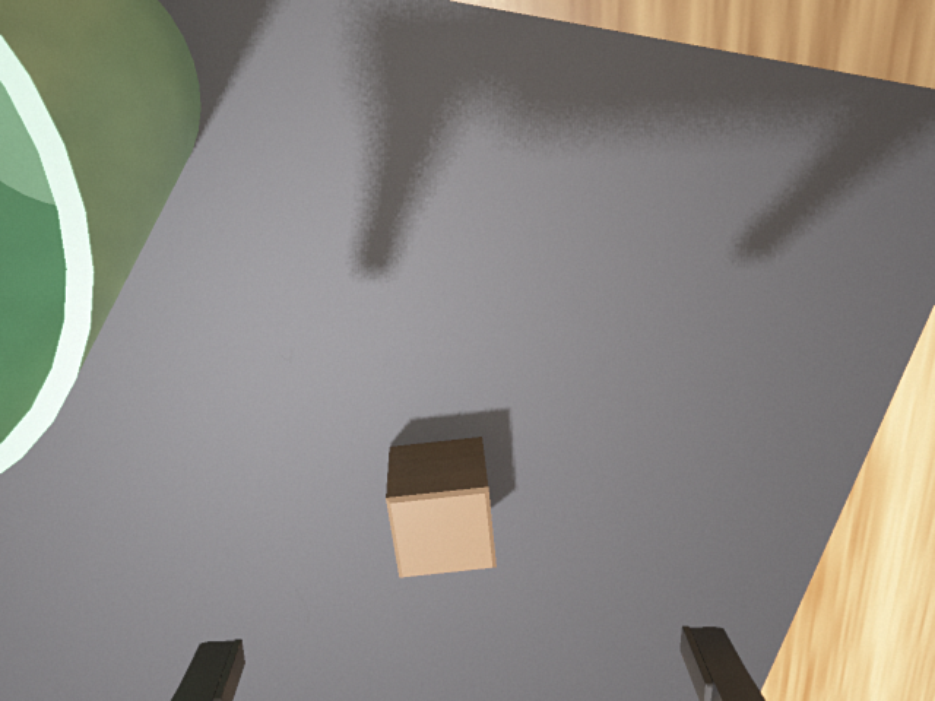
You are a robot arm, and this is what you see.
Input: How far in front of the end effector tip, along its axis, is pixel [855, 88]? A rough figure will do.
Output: 87 millimeters
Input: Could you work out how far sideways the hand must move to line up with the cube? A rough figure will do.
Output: left 5 millimeters
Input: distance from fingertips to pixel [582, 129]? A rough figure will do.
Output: 121 millimeters
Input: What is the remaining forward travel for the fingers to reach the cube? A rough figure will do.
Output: 68 millimeters
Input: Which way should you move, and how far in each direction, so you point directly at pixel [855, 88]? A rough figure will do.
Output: right 96 millimeters and up 89 millimeters
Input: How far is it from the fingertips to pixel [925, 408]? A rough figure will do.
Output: 169 millimeters
